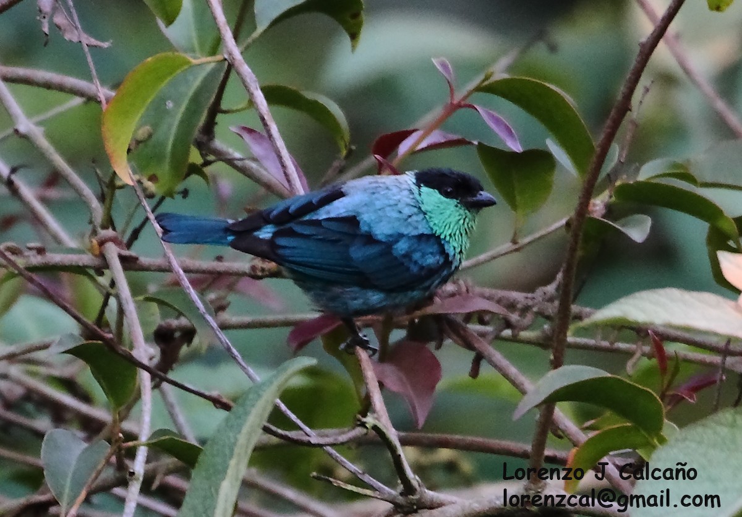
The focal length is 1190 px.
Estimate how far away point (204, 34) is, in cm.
47.9
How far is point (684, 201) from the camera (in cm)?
42.0
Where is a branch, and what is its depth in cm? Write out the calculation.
Position in the image: (240, 360)
Opposite edges: (132, 185), (388, 497)
Size in pixels = √((388 - 132)² + (497 - 185)²) = 404 px
Actual size ≈ 13.0 cm
Depth = focal length × actual size / size in pixels = 1190 × 13.0 / 404 = 38.3 cm
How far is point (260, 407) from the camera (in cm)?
33.1
